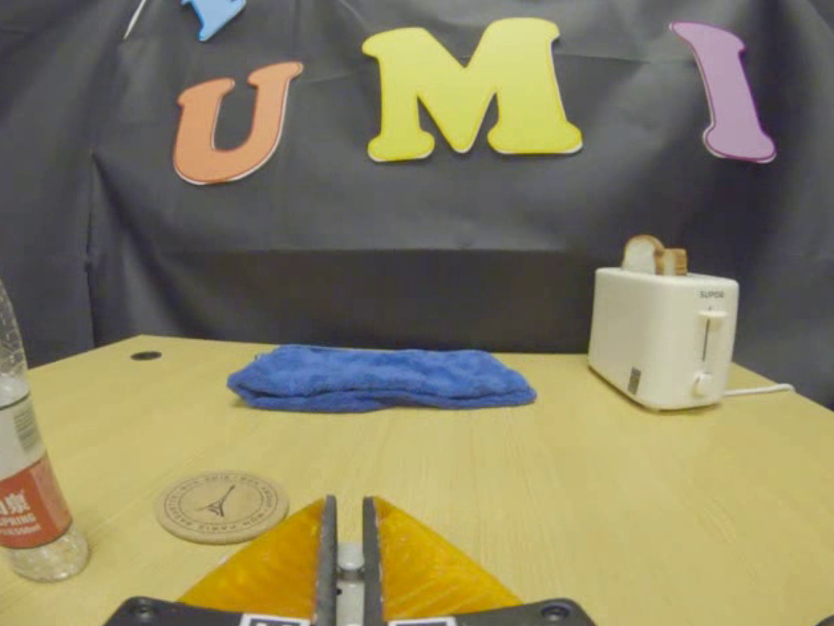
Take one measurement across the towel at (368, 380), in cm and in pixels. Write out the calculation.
Real span ≈ 34.8 cm
Opposite edges: (230, 376), (527, 385)
Span in pixels = √((527 - 230)² + (385 - 376)²) = 297 px
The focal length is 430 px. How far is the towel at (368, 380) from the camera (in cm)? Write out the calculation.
Distance from the camera = focal length × real span / span in pixels = 430 × 34.8 / 297 = 50.4 cm
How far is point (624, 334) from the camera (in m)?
0.45
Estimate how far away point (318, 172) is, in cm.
70.9
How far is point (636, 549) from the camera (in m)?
0.18
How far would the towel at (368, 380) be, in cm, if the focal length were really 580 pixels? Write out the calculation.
Distance from the camera = focal length × real span / span in pixels = 580 × 34.8 / 297 = 68.0 cm
